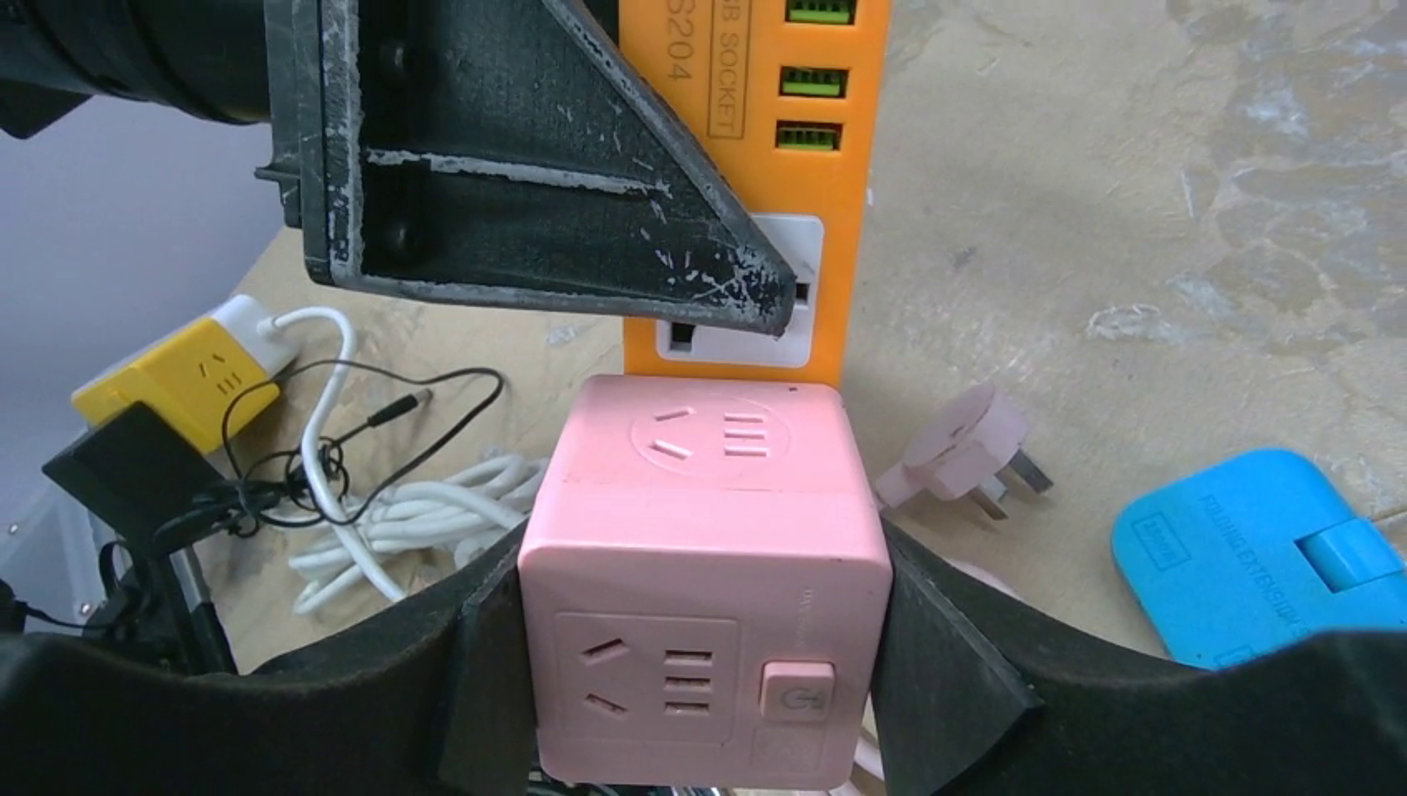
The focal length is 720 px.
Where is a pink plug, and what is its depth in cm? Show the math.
Pixel: (964, 448)
Edges: (929, 424), (992, 518)
Size in pixels = √((992 − 929)² + (518 − 424)²) = 113 px
Physical size ≈ 3.4 cm
Depth = focal length × physical size / size in pixels = 720 × 3.4 / 113 = 21.7 cm
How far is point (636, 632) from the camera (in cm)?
11.3
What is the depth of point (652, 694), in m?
0.118
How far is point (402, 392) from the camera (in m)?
0.398
